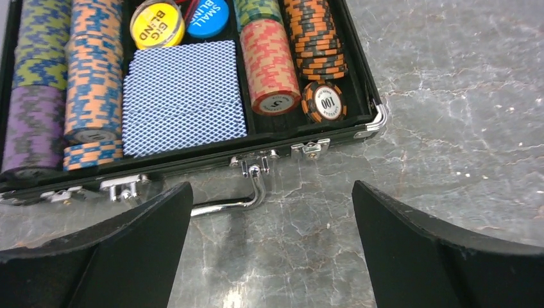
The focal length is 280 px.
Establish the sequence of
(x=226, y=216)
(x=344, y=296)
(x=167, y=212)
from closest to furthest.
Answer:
(x=167, y=212)
(x=344, y=296)
(x=226, y=216)

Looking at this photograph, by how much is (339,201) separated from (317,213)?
0.020m

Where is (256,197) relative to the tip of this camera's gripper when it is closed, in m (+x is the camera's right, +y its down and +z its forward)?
(-0.013, 0.013, 0.059)

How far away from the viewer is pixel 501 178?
0.222 m

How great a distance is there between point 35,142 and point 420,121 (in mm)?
304

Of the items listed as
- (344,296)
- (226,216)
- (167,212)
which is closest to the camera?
(167,212)

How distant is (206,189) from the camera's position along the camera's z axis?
22.7 cm

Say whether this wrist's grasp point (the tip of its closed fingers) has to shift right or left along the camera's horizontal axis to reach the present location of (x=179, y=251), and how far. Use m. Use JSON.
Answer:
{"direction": "left", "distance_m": 0.043}

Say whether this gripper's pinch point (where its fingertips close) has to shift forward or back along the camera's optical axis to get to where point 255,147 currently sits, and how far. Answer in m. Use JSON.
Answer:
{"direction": "forward", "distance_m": 0.046}

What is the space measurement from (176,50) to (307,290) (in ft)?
0.731

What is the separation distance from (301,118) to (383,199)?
128 millimetres

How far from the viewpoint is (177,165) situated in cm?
19.5

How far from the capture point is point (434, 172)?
0.226 meters

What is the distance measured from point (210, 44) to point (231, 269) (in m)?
0.187

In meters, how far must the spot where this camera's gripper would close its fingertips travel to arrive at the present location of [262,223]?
0.078

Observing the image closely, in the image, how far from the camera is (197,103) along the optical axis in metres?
0.221

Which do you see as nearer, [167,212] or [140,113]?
[167,212]

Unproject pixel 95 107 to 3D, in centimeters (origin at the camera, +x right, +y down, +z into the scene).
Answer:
(-13.6, -3.6, 20.6)

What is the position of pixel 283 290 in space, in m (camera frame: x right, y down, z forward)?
(0.005, 0.099, 0.203)

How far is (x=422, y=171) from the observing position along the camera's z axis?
0.742ft

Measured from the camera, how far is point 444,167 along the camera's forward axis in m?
0.227

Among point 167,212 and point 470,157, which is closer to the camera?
point 167,212

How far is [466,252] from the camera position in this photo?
0.063m

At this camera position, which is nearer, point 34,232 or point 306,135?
point 306,135

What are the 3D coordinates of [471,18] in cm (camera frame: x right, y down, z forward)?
(19.3, -13.6, 27.2)

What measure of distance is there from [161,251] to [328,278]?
0.138 metres

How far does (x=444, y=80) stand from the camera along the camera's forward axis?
252 mm
